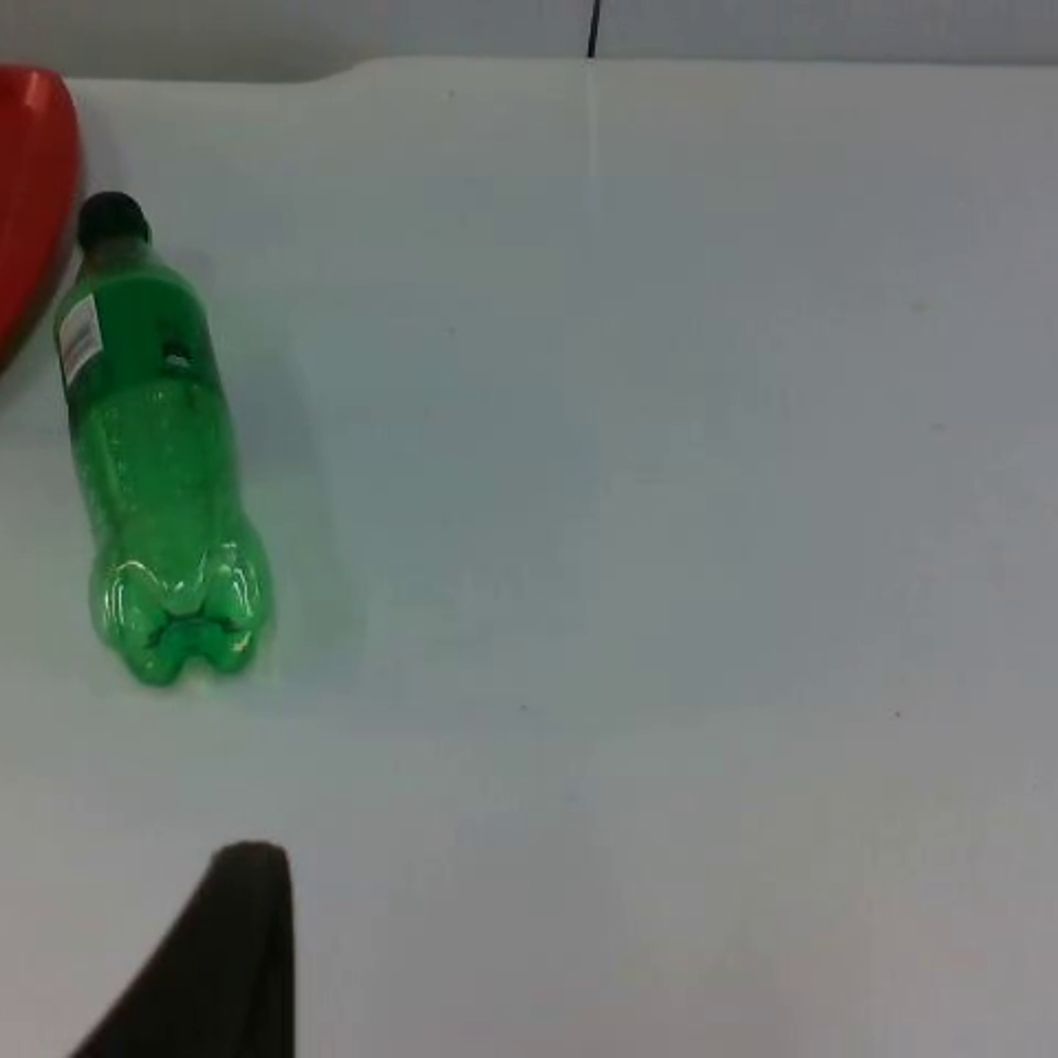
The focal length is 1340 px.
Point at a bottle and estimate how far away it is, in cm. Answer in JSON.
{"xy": [179, 585], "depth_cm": 44.7}
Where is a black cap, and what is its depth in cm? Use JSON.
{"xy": [111, 214], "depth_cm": 58.0}
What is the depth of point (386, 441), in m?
0.551
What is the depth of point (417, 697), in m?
0.471
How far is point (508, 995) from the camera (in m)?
0.403
